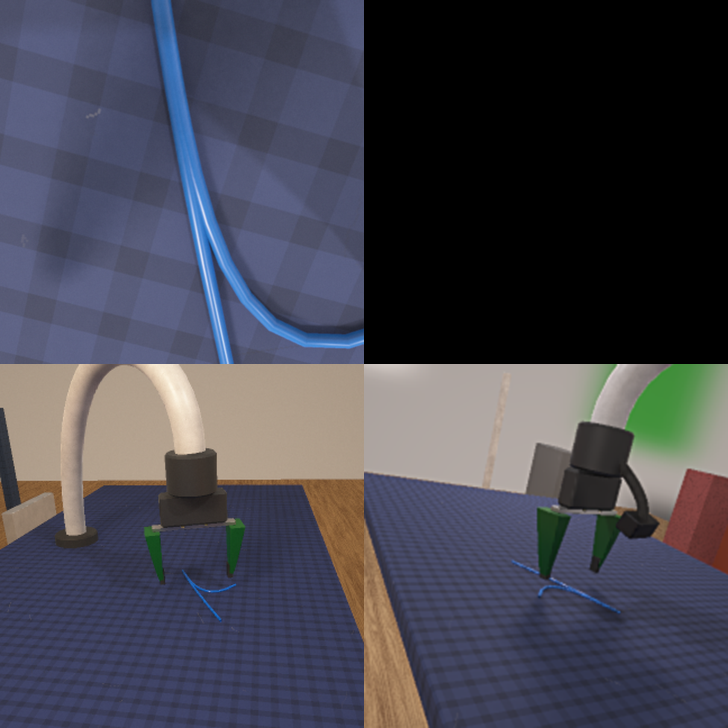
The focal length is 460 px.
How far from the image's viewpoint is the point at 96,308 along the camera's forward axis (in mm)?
120

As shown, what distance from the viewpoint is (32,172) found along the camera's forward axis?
10.9 centimetres

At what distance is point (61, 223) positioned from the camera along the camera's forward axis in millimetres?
113

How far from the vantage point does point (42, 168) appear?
0.356 ft

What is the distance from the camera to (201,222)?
10.8 centimetres

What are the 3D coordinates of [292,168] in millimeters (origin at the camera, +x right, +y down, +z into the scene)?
(26, -3, 107)

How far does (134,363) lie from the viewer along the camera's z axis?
0.125 meters

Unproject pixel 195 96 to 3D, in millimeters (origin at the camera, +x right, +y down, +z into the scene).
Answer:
(3, -19, 102)

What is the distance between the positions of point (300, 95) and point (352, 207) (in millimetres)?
30

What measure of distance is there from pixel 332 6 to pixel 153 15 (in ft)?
0.122

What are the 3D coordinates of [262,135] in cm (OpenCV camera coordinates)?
(1.8, -1.1, 10.5)

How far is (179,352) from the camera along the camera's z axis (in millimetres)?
123

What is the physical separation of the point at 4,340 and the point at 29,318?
1.0 centimetres

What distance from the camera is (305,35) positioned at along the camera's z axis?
0.321 feet

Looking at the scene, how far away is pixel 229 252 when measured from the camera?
0.114 meters

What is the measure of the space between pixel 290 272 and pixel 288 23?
0.194 ft
